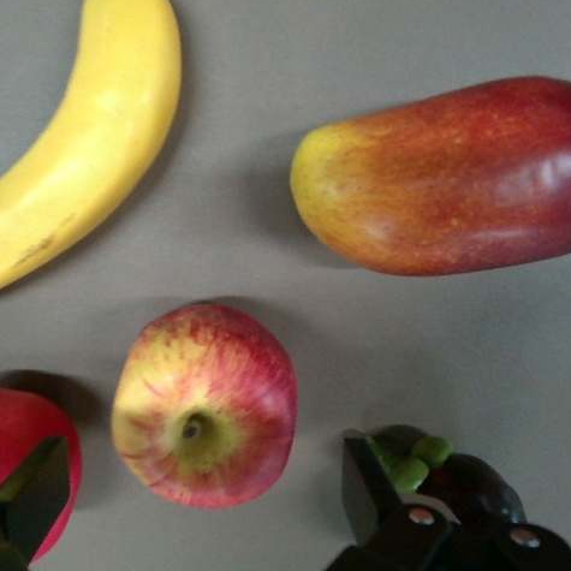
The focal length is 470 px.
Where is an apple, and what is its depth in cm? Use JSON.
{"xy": [204, 402], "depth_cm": 15.5}
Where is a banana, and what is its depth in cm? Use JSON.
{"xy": [103, 137], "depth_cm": 16.7}
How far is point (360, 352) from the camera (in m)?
0.21
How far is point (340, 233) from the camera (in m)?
0.16
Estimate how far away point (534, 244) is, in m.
0.15
